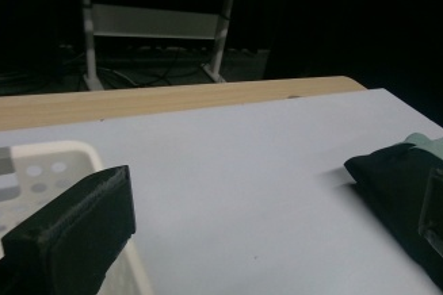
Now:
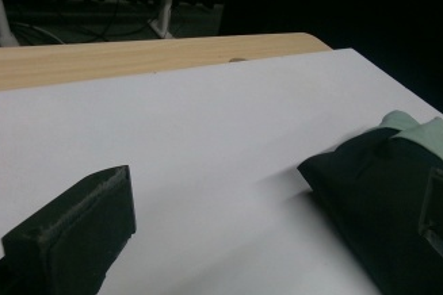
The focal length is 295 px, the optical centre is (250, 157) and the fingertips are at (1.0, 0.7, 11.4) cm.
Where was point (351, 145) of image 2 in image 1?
[381, 152]
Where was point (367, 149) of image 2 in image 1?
[392, 155]
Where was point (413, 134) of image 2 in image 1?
[426, 146]
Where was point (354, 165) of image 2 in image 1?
[383, 162]
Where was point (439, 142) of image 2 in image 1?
out of view
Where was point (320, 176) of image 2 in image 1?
[360, 168]
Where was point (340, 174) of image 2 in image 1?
[373, 167]
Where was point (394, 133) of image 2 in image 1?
[412, 146]
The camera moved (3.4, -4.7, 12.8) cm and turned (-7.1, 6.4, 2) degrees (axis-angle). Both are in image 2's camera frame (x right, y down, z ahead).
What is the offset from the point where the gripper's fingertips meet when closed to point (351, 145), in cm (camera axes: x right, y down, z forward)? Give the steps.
Same point in image 1: (381, 152)
Lens distortion: small
Corrected for the turn = (381, 152) rotated by (7.1, -6.4, -2) degrees = (344, 112)
Disparity in y = 112 - 145 = -33 px
Pixels from centre = 112 - 157 = -45 px
Depth = (focal length · move down - pixels from centre · move ahead) / disparity = (295 · (-4.7) - (-45) · 12.8) / (-33) = (-1386.5 - (-576)) / (-33) = -810.5 / (-33) = 24.6 cm
Right of the camera = (x - centre x) · depth / focal length = (351 - 250) · 24.6 / 295 = 8.4 cm
Down from the camera = (y - centre y) · depth / focal length = (145 - 157) · 24.6 / 295 = -1.0 cm
Offset = (right, down, depth) - fingertips = (8.4, -1.0, 24.6) - (1.0, 0.7, 11.4) = (7.4, -1.7, 13.2) cm
Between the fingers? no
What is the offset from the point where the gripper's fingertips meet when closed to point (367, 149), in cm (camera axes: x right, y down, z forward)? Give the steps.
Same point in image 1: (392, 155)
Lens distortion: small
Corrected for the turn = (392, 155) rotated by (7.1, -6.4, -2) degrees = (354, 115)
Disparity in y = 115 - 149 = -34 px
Pixels from centre = 115 - 157 = -42 px
Depth = (focal length · move down - pixels from centre · move ahead) / disparity = (295 · (-4.7) - (-42) · 12.8) / (-34) = (-1386.5 - (-537.6)) / (-34) = -848.9 / (-34) = 25.0 cm
Right of the camera = (x - centre x) · depth / focal length = (367 - 250) · 25.0 / 295 = 9.9 cm
Down from the camera = (y - centre y) · depth / focal length = (149 - 157) · 25.0 / 295 = -0.7 cm
Offset = (right, down, depth) - fingertips = (9.9, -0.7, 25.0) - (1.0, 0.7, 11.4) = (8.9, -1.4, 13.6) cm
Between the fingers? no
